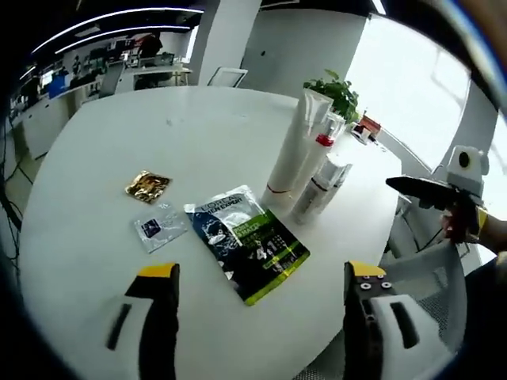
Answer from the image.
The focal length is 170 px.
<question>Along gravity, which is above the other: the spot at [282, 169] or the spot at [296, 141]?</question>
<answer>the spot at [296, 141]</answer>
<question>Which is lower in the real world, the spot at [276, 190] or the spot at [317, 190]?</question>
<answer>the spot at [276, 190]</answer>
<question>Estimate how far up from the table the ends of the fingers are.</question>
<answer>8.0 cm</answer>
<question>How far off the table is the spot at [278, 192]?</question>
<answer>3.4 cm</answer>
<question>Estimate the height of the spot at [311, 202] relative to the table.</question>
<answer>5.5 cm</answer>
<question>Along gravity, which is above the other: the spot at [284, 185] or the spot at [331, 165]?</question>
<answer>the spot at [331, 165]</answer>
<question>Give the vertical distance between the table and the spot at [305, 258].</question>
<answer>0.0 cm</answer>
